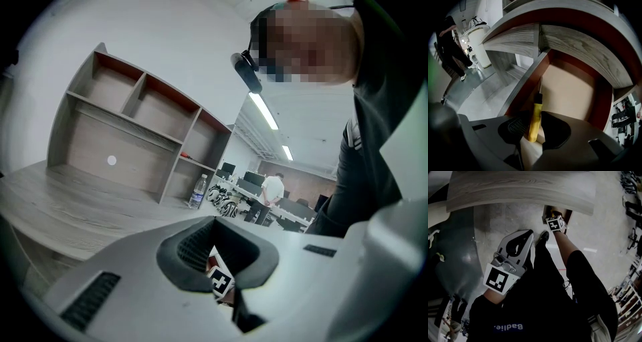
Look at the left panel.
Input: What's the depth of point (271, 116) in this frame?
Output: roughly 1.837 m
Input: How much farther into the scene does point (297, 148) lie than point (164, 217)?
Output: roughly 2.719 m
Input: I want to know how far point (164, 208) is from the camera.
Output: roughly 0.457 m
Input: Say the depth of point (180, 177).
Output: roughly 0.644 m
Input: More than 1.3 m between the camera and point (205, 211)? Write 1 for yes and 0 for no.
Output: 0
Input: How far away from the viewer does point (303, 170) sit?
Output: roughly 3.667 m
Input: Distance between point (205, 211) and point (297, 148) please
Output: roughly 4.197 m
